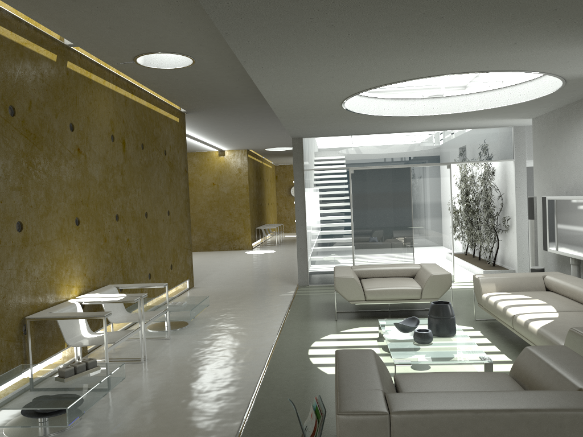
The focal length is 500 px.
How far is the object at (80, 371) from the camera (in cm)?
390.3
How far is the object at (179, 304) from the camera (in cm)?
644.1
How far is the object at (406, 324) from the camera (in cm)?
507.5
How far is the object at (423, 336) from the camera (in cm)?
468.4
